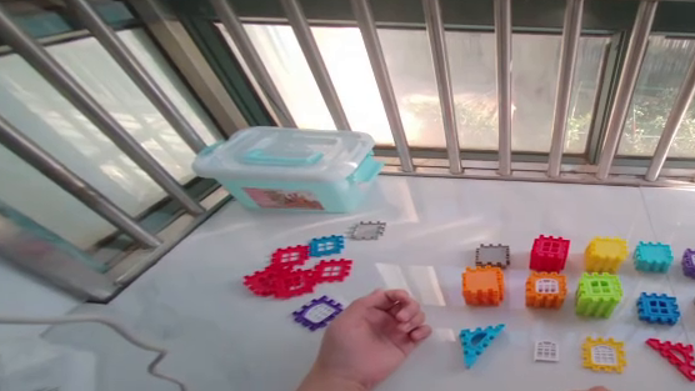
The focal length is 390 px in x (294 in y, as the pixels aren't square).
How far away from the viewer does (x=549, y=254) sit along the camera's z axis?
476mm

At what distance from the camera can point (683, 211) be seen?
0.641 meters

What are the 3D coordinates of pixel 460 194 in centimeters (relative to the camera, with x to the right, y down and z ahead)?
(23.3, -0.4, 84.5)

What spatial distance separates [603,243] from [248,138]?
661 mm

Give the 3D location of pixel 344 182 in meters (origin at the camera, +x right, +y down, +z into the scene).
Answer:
(0.001, -0.027, 0.716)

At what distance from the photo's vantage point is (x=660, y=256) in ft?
1.419

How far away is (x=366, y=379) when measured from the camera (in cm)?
44.0

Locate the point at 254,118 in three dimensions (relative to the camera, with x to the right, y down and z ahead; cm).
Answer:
(-15.6, -19.6, 93.6)

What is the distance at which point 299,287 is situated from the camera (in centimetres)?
62.7

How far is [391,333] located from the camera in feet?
1.565

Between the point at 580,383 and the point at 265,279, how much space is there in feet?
1.548

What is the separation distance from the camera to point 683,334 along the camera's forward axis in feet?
1.182

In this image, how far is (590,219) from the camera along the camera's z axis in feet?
2.341

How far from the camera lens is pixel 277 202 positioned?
0.787 meters
